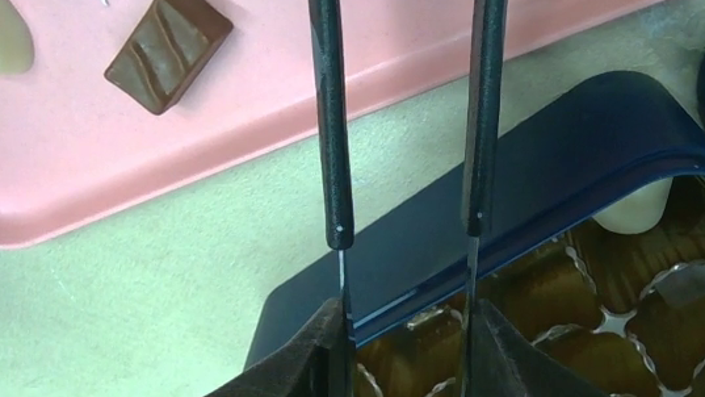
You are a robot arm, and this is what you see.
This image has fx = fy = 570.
To get the pink tray seen at (8, 158) out of the picture by the shortest sideways route, do I slide it right or left? -> left
Splitting the photo down the middle, which half would be wrong to throw away if the part of the pink tray seen at (8, 158) is needed, left or right? -> left
